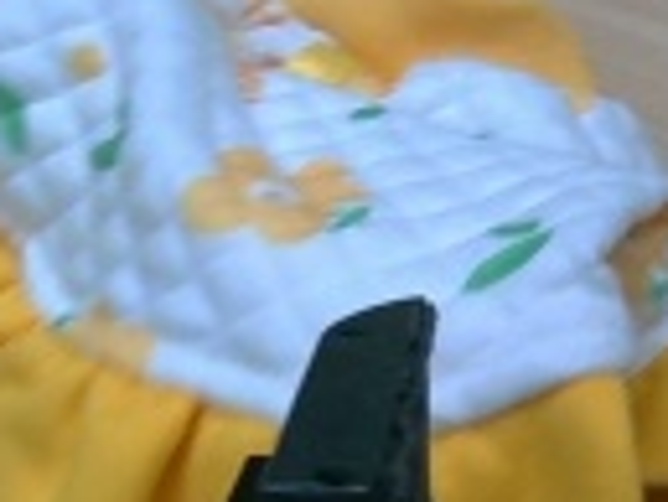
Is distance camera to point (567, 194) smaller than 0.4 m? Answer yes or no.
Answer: Yes
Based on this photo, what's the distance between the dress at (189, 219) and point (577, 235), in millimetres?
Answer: That's roughly 60 mm.
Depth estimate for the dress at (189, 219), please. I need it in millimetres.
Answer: Roughly 178 mm.
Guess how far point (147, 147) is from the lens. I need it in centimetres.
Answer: Its depth is about 19.0 cm.
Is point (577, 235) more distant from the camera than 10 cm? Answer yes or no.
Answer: Yes
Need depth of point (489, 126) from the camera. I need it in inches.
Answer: 7.9 in or so.
